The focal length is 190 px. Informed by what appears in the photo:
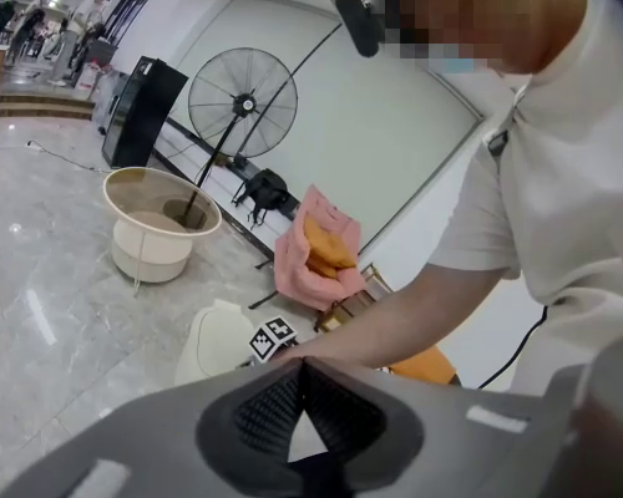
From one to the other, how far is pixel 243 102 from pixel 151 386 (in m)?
1.736

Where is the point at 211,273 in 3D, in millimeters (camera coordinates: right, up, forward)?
(-711, -165, 1217)

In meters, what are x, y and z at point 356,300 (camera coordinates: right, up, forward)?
(0.434, -0.482, 1.710)

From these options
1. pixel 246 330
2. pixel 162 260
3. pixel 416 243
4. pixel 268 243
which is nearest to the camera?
pixel 246 330

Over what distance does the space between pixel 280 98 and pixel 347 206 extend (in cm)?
114.0

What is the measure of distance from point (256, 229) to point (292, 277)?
903mm

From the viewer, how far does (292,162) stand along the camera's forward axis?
1890 mm

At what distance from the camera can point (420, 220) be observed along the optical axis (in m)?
1.613

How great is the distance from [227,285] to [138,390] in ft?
2.803

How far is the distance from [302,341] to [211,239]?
1.141m

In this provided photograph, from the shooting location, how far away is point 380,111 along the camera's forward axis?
1.619m

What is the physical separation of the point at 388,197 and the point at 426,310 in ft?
5.824

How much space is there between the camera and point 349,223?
175.9 centimetres

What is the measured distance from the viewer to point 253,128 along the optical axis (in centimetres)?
122.8

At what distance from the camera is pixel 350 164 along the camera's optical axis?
180.4 cm

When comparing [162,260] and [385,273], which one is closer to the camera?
[162,260]

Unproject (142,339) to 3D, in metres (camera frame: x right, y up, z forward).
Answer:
(-0.750, -0.391, 0.590)

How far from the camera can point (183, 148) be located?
72.49 inches

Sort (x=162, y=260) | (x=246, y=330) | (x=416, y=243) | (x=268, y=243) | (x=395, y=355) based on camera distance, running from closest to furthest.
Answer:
(x=395, y=355)
(x=246, y=330)
(x=162, y=260)
(x=416, y=243)
(x=268, y=243)

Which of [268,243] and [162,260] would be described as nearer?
[162,260]

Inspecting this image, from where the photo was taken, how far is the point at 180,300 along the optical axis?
883 mm

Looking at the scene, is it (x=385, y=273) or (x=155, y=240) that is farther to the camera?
(x=385, y=273)

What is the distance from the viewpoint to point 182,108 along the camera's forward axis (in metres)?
1.902
